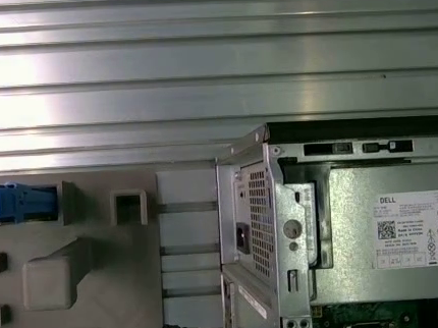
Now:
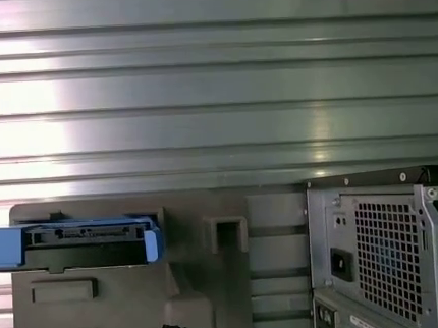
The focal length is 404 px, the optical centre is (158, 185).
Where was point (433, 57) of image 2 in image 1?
[348, 34]
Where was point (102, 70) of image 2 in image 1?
[15, 48]
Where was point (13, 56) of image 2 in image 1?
out of view
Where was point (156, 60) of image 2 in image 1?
[69, 37]
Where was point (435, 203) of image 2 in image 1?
[279, 160]
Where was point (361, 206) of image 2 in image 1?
[251, 176]
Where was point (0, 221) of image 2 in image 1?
out of view
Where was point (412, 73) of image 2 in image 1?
[326, 50]
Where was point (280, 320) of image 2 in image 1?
[191, 296]
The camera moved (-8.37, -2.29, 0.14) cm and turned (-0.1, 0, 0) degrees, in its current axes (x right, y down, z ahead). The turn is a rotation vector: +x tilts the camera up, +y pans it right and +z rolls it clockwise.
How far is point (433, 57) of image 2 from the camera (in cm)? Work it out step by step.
Match in image 1: (348, 34)
Lens distortion: too large to triangulate
Depth by eye ≈ 39.1 cm
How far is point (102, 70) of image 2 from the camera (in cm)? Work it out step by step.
Match in image 1: (15, 48)
Lens distortion: small
Corrected for the turn = (15, 48) rotated by (0.1, 0, 0) degrees = (15, 47)
Disparity in x = 15 − 102 = -87 px
Pixels from centre = 15 − 158 = -143 px
Depth = (focal length × move right − pixels from centre × move ahead) / disparity = (404 × (-8.37) − (-143) × 0.14) / (-87) = (-3381.48 − (-20.02)) / (-87) = -3361.46 / (-87) = 38.6 cm
